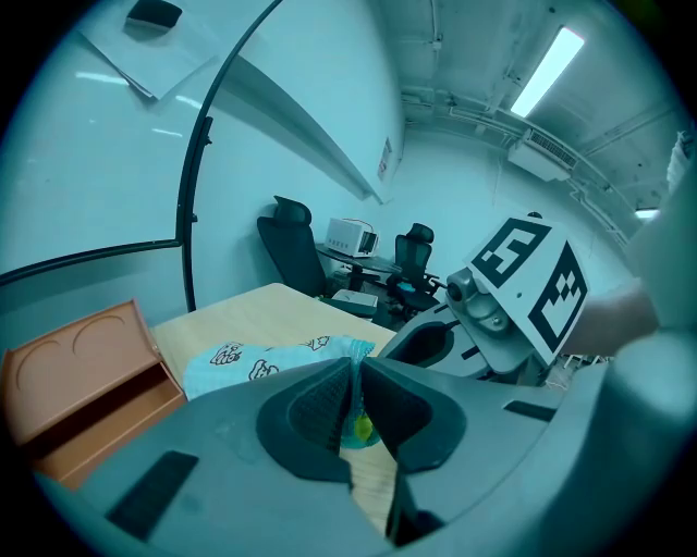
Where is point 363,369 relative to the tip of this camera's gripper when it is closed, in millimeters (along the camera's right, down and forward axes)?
(0, 6, -12)

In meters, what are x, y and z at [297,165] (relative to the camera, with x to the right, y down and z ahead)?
(-0.334, -0.708, 0.888)

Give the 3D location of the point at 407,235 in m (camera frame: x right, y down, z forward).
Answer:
(0.629, -0.474, 1.734)

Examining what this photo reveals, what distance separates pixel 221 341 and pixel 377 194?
2346mm

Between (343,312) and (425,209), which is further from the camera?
(425,209)

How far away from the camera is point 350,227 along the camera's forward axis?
115.2cm

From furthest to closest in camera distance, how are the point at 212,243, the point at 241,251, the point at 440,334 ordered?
the point at 241,251 → the point at 212,243 → the point at 440,334

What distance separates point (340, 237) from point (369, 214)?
57.46 inches

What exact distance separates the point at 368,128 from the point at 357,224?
99.2cm

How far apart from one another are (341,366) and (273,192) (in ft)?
3.298

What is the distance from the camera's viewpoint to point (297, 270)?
2.942 ft

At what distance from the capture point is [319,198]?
4.061 ft

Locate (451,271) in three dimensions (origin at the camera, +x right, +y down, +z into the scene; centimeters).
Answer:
(171.2, -11.6, 254.8)

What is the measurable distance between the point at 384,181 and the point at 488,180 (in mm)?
1783

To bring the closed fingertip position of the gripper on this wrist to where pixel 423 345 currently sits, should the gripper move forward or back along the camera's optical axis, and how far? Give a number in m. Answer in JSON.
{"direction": "forward", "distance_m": 0.040}

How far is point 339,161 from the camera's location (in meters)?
1.199

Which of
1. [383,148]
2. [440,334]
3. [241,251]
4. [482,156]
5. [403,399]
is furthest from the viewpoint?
[482,156]

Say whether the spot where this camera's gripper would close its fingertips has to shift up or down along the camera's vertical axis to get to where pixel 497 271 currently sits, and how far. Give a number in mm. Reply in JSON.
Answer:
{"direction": "up", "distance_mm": 58}

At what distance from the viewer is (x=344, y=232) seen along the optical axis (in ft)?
3.869

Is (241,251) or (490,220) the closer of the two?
(241,251)

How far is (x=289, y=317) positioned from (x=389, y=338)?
0.731ft

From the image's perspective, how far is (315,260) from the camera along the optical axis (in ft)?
3.606

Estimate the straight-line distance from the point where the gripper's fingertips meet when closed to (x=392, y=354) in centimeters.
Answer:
5.2

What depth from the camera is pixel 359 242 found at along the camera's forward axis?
1169 mm

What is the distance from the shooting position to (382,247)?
2.870 metres

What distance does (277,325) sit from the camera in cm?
29.8
